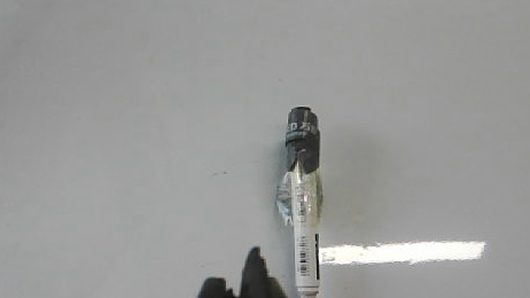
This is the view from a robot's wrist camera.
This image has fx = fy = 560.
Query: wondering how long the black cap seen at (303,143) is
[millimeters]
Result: 35 mm
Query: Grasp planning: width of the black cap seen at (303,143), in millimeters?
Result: 20 mm
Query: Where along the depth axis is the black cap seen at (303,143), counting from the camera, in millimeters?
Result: 341 mm
